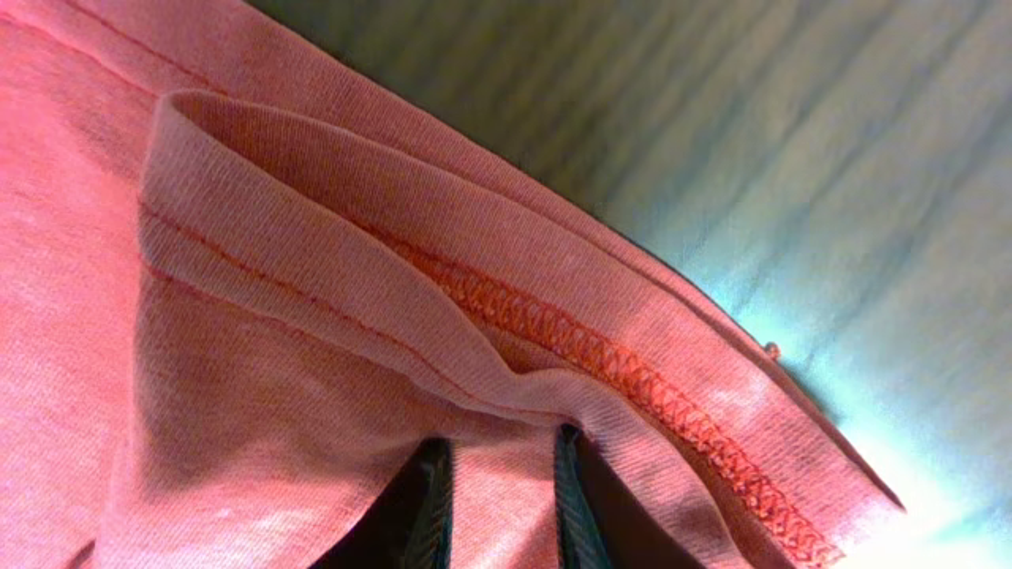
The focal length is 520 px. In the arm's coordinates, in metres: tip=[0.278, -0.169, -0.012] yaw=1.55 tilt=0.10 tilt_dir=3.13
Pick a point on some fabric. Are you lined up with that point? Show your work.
Fabric: pixel (385, 302)
Spot straight below the gripper: (500, 470)
Offset right in the picture ≈ -0.019 m
Offset up in the picture ≈ 0.034 m
Picture right, in the arm's axes = (cos(yaw), sin(yaw)) = (cos(1.55), sin(1.55)) = (0.021, 1.000)
Picture up, in the arm's axes = (-sin(yaw), cos(yaw)) = (-1.000, 0.021)
Move = offset right · picture right + offset up · picture up = -0.019 · (0.021, 1.000) + 0.034 · (-1.000, 0.021) = (-0.034, -0.018) m
Goal = tip + move = (0.278, -0.169) + (-0.034, -0.018) = (0.244, -0.187) m
Length of the move = √((-0.034)² + (-0.018)²) = 0.038 m
Lined up (within 0.02 m)? 0.038 ≥ 0.02, so no
